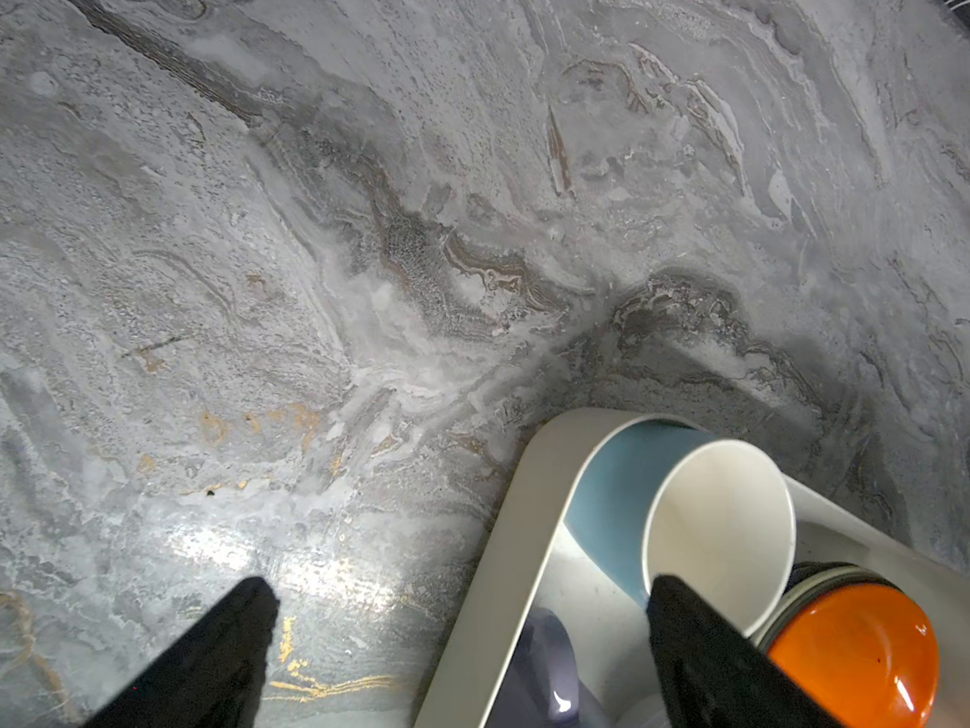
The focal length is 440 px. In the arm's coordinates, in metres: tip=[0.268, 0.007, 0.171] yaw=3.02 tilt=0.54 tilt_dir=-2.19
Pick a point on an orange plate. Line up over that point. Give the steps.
Orange plate: pixel (858, 649)
Where the gripper would land: (378, 449)
Error right in the picture ≈ 0.327 m
Error up in the picture ≈ -0.145 m
Picture right, in the arm's axes = (cos(yaw), sin(yaw)) = (cos(3.02), sin(3.02)) = (-0.993, 0.121)
Picture up, in the arm's axes = (-sin(yaw), cos(yaw)) = (-0.121, -0.993)
Move = error right × picture right + error up × picture up = 0.327 × (-0.993, 0.121) + (-0.145) × (-0.121, -0.993) = (-0.307, 0.184) m
New position = tip + move = (0.268, 0.007) + (-0.307, 0.184) = (-0.039, 0.191) m
Length of the move = √((-0.307)² + 0.184²) = 0.358 m
Lined up before moving (within 0.02 m)? 0.358 ≥ 0.02, so no
